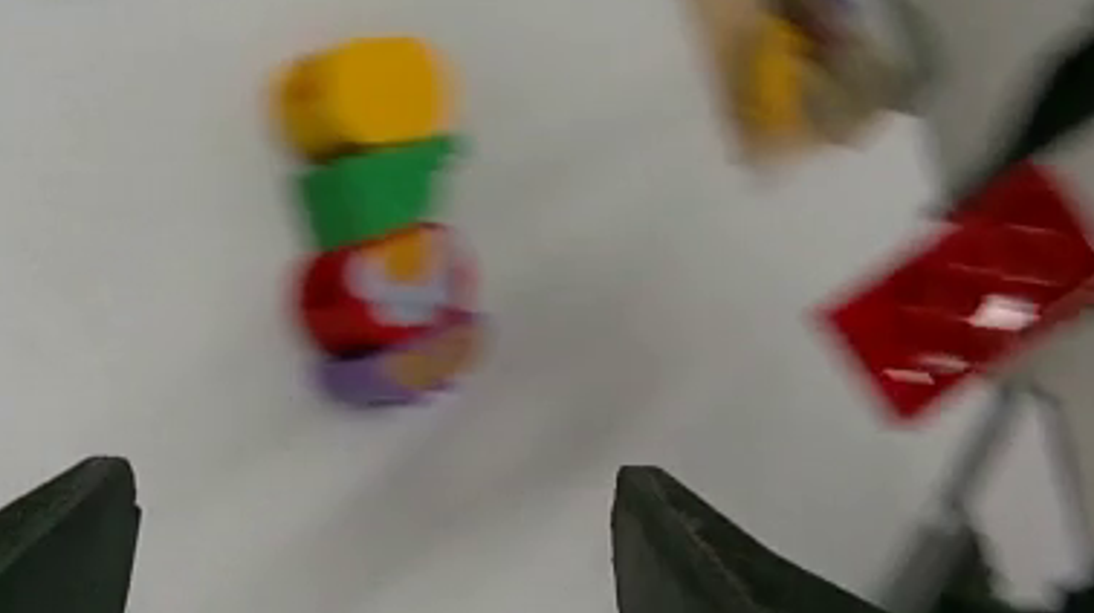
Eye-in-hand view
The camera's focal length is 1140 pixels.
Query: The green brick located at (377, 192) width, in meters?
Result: 0.027 meters
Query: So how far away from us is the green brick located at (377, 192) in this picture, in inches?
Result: 15.9 inches
